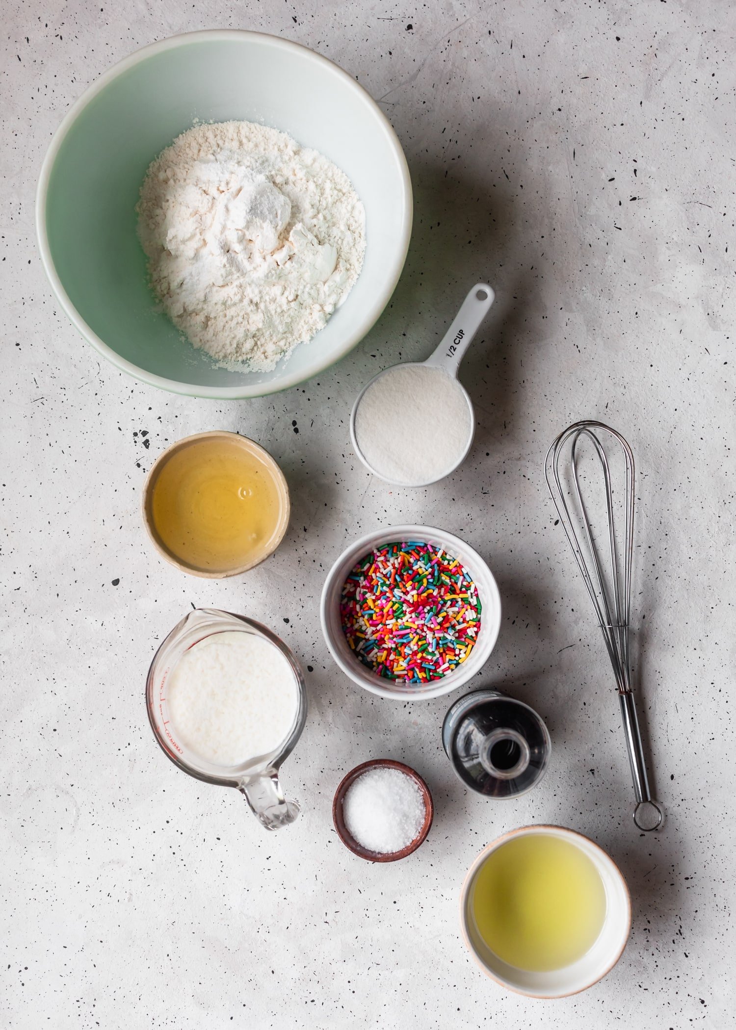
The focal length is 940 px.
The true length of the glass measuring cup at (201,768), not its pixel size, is 12.8 cm.
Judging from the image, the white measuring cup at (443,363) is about 12.8 cm long.
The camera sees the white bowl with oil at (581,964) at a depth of 54.1 cm.
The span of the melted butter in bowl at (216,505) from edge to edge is 8.4 cm.
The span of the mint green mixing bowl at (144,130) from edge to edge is 20.3 cm.
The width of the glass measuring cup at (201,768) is 8.7 cm.
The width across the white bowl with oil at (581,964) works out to 9.7 cm.
